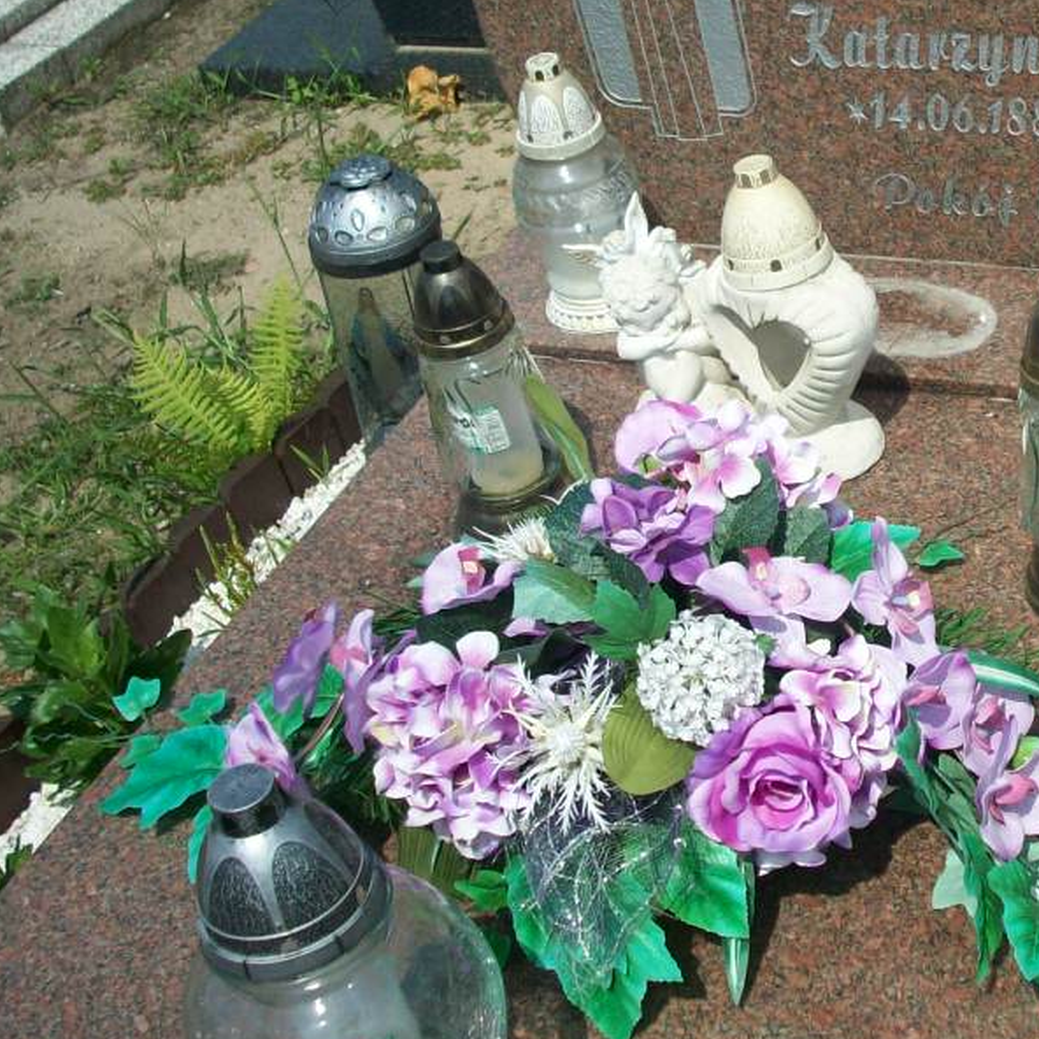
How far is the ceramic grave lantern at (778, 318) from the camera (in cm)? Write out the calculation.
Edges: (748, 156), (851, 480)
Real size ≈ 27.5 cm
Size in the image = sqrt((851 - 748)^2 + (480 - 156)^2) = 340 px
Focal length ≈ 2400 px
Depth = focal length * real size / size in the image = 2400 * 27.5 / 340 = 194.1 cm
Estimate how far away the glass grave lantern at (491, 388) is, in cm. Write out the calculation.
Edges: (446, 241), (517, 523)
Real size ≈ 25.3 cm
Size in the image = sqrt((517 - 446)^2 + (523 - 241)^2) = 291 px
Depth = focal length * real size / size in the image = 2400 * 25.3 / 291 = 208.7 cm
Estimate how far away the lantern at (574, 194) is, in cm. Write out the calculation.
Edges: (574, 75), (556, 328)
Real size ≈ 22.7 cm
Size in the image = sqrt((574 - 556)^2 + (328 - 75)^2) = 254 px
Depth = focal length * real size / size in the image = 2400 * 22.7 / 254 = 214.5 cm
